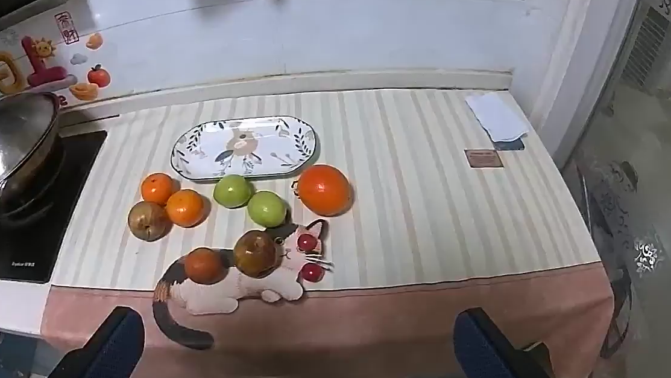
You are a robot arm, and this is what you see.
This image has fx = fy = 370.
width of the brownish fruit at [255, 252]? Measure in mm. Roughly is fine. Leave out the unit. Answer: 64
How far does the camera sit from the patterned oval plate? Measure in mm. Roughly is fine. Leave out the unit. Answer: 707
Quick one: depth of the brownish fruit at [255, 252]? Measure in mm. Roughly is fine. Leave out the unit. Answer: 512
